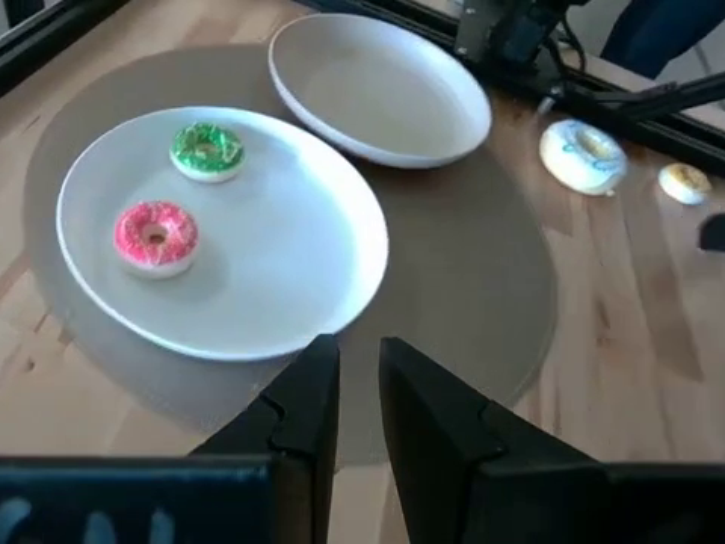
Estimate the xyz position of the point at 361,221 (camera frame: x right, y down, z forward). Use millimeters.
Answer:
(-1, -35, 343)

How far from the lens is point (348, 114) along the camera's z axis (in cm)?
43.5

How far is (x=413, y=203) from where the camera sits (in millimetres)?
400

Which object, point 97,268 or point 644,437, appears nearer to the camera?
point 97,268

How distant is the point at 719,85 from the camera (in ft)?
1.748

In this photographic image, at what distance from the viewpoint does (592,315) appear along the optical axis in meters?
0.391

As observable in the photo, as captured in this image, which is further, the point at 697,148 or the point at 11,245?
the point at 697,148

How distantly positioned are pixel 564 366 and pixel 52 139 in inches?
15.32

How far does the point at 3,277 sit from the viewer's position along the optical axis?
255 mm

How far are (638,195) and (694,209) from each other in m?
0.071

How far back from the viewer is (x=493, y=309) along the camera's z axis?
35.9cm

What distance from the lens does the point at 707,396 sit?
37.8cm

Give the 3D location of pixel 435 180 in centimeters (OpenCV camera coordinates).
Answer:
(6.2, -7.8, 42.8)

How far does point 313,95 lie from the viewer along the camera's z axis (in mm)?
433

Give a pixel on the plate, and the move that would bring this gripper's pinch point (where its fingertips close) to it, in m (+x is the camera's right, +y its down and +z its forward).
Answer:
(275, 287), offset (-0.056, -0.010, 0.195)

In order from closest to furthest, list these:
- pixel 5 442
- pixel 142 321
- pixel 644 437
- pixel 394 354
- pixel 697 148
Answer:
pixel 394 354 < pixel 5 442 < pixel 142 321 < pixel 644 437 < pixel 697 148

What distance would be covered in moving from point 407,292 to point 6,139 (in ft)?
0.955

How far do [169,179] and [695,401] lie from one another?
0.407 metres
